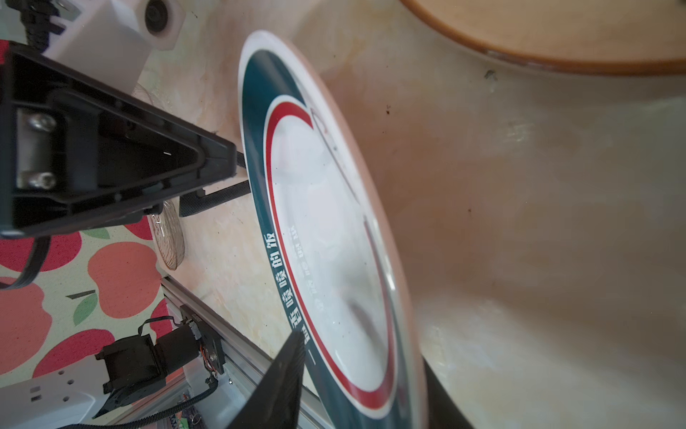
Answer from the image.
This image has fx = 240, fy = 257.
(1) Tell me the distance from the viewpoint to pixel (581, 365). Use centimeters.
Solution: 8.8 cm
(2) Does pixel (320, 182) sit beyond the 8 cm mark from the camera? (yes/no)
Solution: yes
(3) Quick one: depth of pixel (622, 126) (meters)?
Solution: 0.069 m
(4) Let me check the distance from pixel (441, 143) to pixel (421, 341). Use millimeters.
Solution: 102 mm
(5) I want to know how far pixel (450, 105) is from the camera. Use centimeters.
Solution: 9.8 cm
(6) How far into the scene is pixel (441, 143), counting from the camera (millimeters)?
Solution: 103 mm
